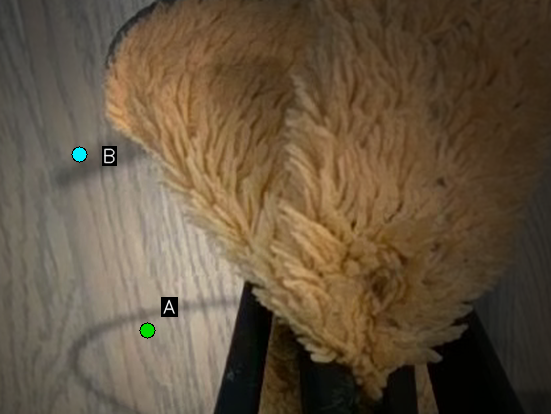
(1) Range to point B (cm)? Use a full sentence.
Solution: Point B has a depth from the camera of 48 cm.
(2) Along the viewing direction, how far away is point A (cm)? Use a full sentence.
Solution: The distance from the camera to point A comes out to 52 cm.
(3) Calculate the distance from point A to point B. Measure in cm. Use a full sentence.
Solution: The direct distance between point A and point B works out to 12 cm.
